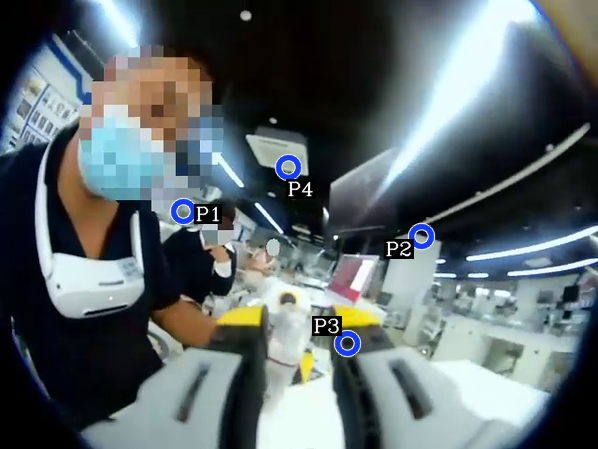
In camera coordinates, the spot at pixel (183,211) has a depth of 4.61m.
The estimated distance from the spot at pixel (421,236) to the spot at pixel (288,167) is 3.64m.
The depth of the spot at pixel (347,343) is 0.07m.
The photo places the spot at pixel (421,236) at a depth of 4.22m.
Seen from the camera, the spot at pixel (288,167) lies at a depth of 3.37m.
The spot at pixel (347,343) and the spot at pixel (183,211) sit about 5.50m from each other.
